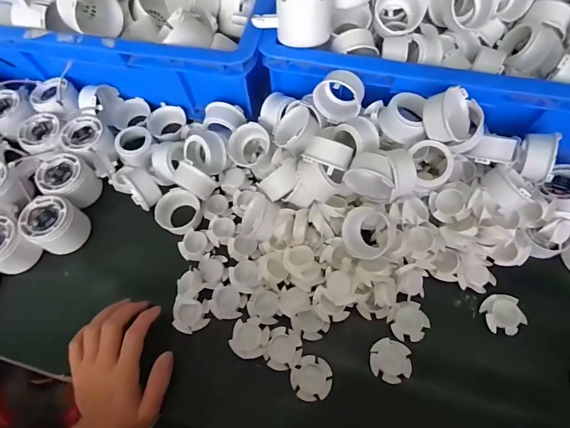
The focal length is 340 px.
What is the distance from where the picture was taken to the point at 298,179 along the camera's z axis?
1.178 ft

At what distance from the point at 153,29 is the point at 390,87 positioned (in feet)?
0.986

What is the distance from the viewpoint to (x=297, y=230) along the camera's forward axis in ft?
1.216

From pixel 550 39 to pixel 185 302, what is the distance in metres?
0.485

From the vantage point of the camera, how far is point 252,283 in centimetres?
37.2

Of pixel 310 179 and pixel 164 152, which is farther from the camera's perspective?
pixel 164 152

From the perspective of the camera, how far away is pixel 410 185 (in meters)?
0.341

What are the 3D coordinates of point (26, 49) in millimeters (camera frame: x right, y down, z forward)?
(-338, -214, 443)

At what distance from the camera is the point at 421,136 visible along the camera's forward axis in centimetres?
35.7

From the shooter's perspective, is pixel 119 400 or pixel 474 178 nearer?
pixel 119 400

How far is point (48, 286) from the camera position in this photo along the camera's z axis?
53.5cm

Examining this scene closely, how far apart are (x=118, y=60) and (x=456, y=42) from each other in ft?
1.296

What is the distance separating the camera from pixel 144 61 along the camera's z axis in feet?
1.324

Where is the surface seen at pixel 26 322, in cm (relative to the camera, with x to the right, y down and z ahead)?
(-39.7, 16.7, 52.0)

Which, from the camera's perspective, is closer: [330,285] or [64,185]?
[330,285]

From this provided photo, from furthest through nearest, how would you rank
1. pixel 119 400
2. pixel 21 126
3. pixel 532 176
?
1. pixel 21 126
2. pixel 532 176
3. pixel 119 400

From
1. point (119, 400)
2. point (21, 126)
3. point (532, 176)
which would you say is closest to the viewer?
point (119, 400)

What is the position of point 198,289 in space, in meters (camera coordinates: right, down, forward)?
(-0.094, 0.082, 0.370)

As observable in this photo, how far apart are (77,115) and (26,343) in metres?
0.366

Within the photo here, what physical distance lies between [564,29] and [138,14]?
50.6 cm

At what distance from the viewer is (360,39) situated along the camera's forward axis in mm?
373

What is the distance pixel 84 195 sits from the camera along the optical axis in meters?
0.424

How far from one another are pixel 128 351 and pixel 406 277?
289mm
